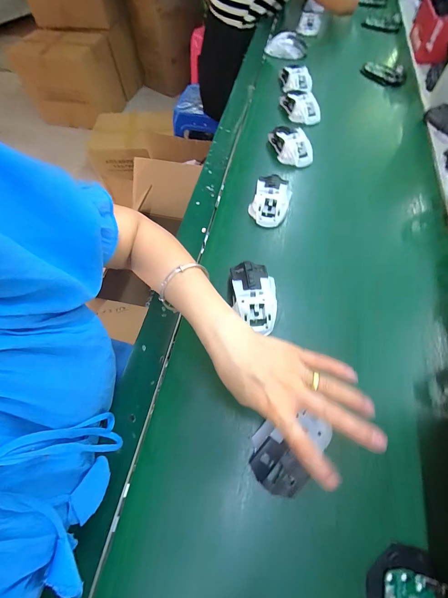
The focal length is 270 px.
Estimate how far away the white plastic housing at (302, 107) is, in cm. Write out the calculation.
Opposite edges: (280, 106), (319, 106)
Real size: about 8.6 cm
Apparent size = 319 - 280 = 39 px
Distance = focal length * real size / apparent size = 270 * 8.6 / 39 = 59.5 cm
